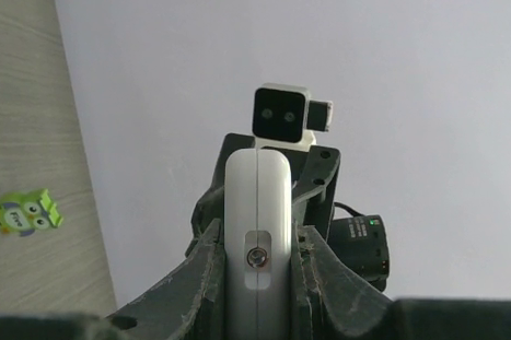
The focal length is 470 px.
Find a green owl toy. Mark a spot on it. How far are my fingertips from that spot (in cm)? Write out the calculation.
Where the fingertips would meet: at (264, 230), depth ≈ 14.9 cm
Green owl toy: at (24, 211), depth ≈ 55.0 cm
Forward = object depth - fingertip depth = 55.0 - 14.9 = 40.1 cm
Right of the fingertips ≈ -28.9 cm
Down from the fingertips ≈ 2.8 cm
Straight-line distance = √(forward² + right² + down²) = √(40.1² + (-28.9)² + 2.8²) = 49.5 cm
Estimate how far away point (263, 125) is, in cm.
37.8
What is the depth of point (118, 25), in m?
0.852
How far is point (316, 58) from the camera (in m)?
0.841
